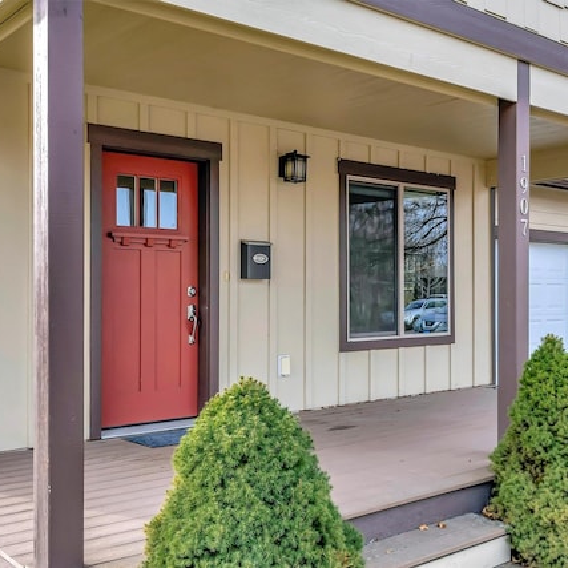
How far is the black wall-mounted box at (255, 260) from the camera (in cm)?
498.0
